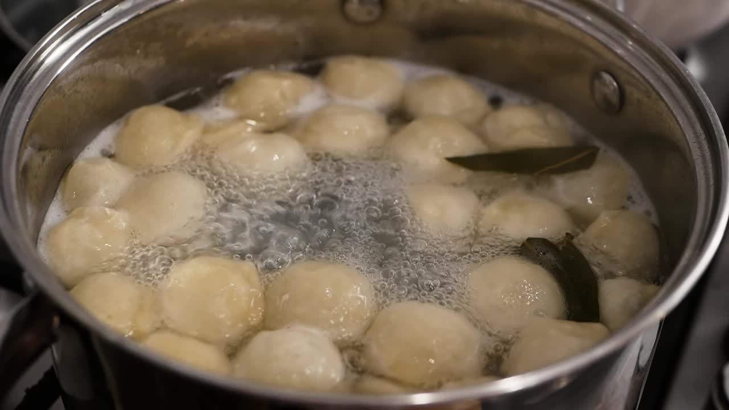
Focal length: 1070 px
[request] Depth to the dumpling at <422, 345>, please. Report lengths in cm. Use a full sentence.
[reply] Seen from the camera, the dumpling at <422, 345> lies at a depth of 36.8 cm.
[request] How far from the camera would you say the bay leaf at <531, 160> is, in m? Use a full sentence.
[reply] The bay leaf at <531, 160> lies at roughly 0.443 m from the camera.
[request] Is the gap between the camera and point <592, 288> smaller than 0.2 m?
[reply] No
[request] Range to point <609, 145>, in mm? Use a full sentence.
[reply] Point <609, 145> is at a depth of 462 mm.
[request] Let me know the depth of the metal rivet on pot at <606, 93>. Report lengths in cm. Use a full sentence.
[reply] The metal rivet on pot at <606, 93> appears at a camera distance of 44.3 cm.
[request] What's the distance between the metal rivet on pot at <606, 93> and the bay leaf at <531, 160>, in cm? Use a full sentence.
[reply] Measured point to point, the metal rivet on pot at <606, 93> and the bay leaf at <531, 160> are 4.2 cm apart.
